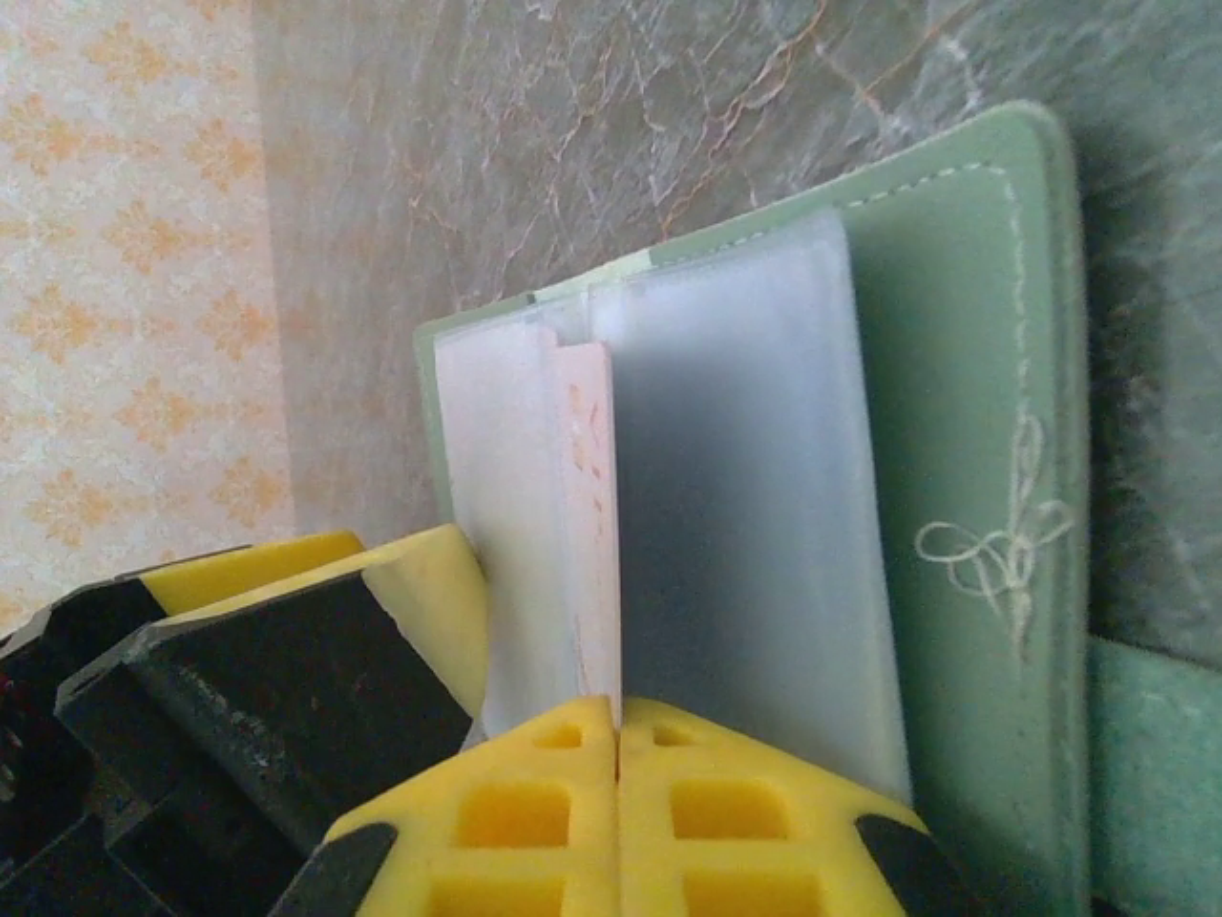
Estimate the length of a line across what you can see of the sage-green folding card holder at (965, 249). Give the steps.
Real span ~ 6.6 cm
Opposite edges: (823, 186), (1088, 846)
Apparent span = sqrt((1088 - 823)**2 + (846 - 186)**2) = 711 px
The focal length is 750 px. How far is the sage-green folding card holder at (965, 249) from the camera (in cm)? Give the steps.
Depth = focal length * real span / apparent span = 750 * 6.6 / 711 = 7.0 cm
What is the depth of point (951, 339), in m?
0.066
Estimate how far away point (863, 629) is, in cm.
7.5
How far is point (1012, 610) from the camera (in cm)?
6.4
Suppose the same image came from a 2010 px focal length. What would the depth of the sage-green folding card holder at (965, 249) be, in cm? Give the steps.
Depth = focal length * real span / apparent span = 2010 * 6.6 / 711 = 18.7 cm
